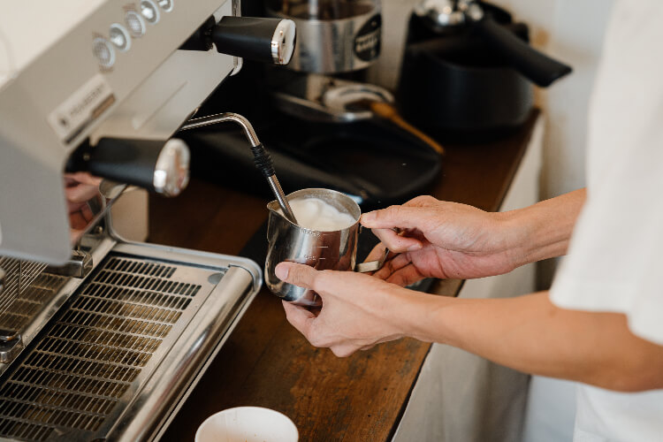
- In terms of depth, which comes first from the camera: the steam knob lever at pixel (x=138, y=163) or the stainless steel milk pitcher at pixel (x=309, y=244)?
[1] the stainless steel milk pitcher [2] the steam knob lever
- [2] the steam knob lever
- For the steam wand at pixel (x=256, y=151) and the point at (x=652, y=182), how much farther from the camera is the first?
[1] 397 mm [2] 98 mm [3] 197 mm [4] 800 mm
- [3] 197 mm
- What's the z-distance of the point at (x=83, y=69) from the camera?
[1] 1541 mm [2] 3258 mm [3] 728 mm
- [3] 728 mm
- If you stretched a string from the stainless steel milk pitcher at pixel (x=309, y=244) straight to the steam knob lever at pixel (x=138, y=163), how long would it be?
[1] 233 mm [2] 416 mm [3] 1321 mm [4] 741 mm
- [1] 233 mm
